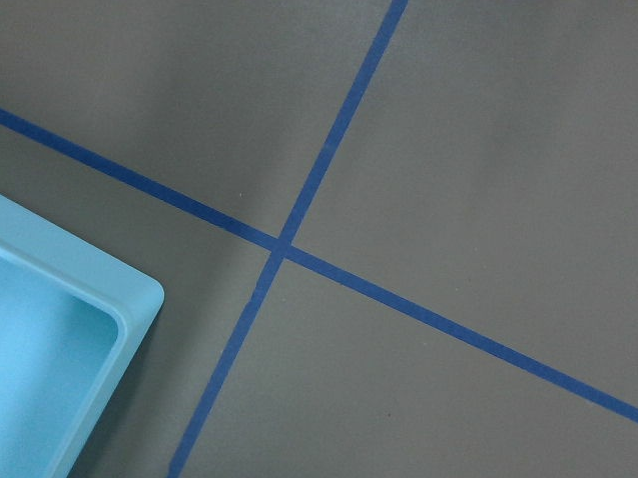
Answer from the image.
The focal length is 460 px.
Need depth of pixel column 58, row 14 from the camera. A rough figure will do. I'd say 32 cm.
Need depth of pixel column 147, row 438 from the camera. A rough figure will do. I'd say 34 cm.
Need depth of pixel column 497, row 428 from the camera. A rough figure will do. I'd say 35 cm.
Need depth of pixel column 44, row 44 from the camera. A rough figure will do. I'd say 32 cm.
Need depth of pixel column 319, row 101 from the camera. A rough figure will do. I'd say 33 cm.
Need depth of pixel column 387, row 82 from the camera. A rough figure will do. I'd say 33 cm.
